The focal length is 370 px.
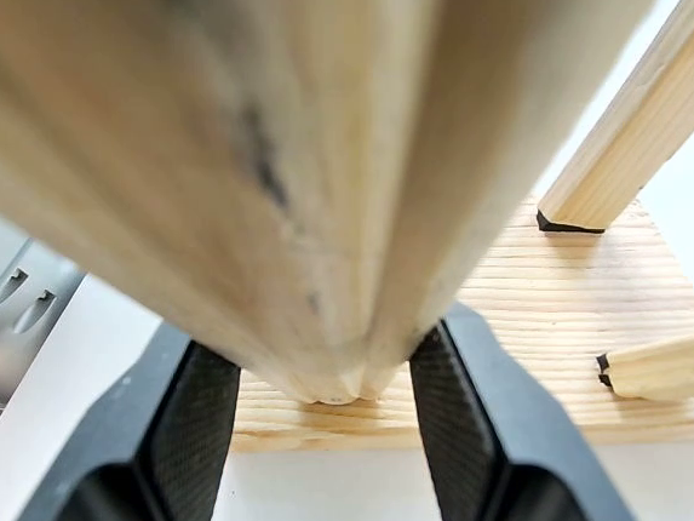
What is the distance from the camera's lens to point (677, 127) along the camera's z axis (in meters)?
0.158

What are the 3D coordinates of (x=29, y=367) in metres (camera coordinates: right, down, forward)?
(-0.153, 0.052, 0.172)

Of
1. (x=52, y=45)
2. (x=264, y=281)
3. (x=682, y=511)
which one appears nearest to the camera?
(x=52, y=45)

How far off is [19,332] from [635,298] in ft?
0.970

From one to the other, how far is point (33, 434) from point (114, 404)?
14.7 centimetres

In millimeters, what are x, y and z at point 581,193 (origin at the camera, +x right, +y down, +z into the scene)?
(113, -32, 182)

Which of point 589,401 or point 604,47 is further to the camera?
point 589,401

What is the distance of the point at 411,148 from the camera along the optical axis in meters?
0.040

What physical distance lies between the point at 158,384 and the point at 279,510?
4.14 inches

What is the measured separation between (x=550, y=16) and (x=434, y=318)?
51 millimetres

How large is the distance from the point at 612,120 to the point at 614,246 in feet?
0.198

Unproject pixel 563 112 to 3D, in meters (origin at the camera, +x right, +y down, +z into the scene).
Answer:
(0.023, -0.015, 0.040)

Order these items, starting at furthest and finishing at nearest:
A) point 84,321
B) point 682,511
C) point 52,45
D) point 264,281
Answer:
point 84,321, point 682,511, point 264,281, point 52,45

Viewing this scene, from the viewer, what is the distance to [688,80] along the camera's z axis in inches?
5.69

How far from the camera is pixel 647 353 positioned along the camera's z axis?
0.129 meters

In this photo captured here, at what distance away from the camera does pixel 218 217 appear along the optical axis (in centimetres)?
4.4

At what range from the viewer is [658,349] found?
0.414ft

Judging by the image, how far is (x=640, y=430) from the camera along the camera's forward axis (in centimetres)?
13.7

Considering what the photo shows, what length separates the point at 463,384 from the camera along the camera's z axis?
0.062 meters

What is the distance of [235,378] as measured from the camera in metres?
0.086

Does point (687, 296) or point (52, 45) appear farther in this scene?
point (687, 296)

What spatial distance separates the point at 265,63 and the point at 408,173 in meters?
0.018
